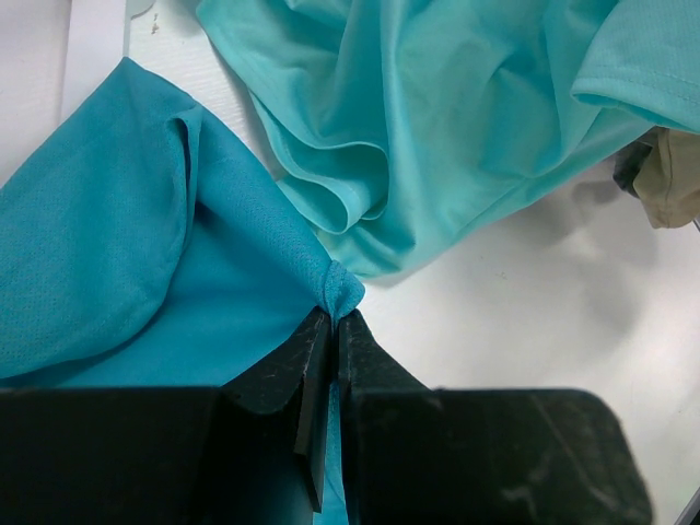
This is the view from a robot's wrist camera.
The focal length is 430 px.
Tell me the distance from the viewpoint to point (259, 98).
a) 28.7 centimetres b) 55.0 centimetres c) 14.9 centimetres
a) 28.7 centimetres
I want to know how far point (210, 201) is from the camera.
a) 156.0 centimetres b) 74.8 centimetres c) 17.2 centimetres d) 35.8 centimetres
c) 17.2 centimetres
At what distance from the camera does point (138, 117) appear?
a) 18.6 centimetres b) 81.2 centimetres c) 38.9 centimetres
a) 18.6 centimetres
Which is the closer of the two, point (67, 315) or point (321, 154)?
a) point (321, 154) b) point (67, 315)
b) point (67, 315)
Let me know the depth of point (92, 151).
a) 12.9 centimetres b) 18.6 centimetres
b) 18.6 centimetres
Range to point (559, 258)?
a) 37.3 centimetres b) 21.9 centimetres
a) 37.3 centimetres
